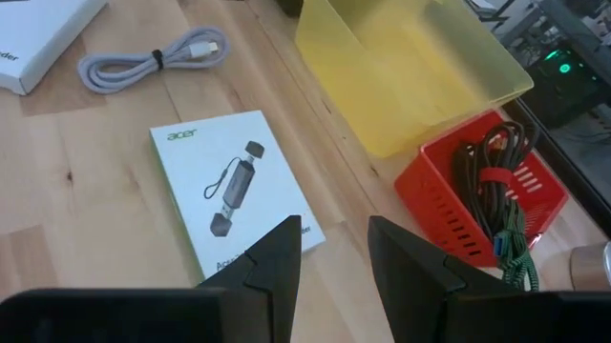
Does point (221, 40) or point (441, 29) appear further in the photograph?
point (441, 29)

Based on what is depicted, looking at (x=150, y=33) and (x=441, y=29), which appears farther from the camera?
(x=441, y=29)

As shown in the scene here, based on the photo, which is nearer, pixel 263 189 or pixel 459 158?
pixel 263 189

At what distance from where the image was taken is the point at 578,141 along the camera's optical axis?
2568 millimetres

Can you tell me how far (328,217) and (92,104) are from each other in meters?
0.19

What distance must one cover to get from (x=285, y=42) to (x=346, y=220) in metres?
0.20

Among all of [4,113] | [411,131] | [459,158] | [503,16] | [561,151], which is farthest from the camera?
[503,16]

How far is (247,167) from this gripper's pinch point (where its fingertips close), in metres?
0.12

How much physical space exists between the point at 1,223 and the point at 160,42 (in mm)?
176

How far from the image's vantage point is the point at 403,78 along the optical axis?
0.39 m

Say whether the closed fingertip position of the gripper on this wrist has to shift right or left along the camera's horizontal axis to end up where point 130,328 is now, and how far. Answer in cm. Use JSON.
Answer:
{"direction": "left", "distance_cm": 3.1}

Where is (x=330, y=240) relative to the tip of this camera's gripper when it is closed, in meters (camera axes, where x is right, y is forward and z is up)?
(0.008, 0.129, -0.034)

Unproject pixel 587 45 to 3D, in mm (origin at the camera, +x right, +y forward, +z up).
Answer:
(2010, 2196, 913)

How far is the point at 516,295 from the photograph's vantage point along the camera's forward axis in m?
0.04

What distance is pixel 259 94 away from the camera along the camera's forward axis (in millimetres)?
281

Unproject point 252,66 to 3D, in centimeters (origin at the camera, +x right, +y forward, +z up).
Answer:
(-5.2, 29.5, 10.2)

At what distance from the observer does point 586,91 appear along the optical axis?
7.029ft

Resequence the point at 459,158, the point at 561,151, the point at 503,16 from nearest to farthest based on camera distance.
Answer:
the point at 459,158
the point at 561,151
the point at 503,16

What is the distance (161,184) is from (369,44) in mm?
313

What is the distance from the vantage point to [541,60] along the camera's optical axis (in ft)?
7.68

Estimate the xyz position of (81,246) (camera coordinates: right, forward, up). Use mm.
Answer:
(-127, 173, -42)

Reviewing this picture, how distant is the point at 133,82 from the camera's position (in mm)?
230

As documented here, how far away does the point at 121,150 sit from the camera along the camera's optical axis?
0.682 ft

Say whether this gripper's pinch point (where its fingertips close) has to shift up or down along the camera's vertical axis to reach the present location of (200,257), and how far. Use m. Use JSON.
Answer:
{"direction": "down", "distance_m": 0.031}

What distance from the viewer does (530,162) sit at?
31.4cm

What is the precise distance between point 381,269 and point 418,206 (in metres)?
0.20

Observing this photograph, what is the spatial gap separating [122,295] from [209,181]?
173 millimetres
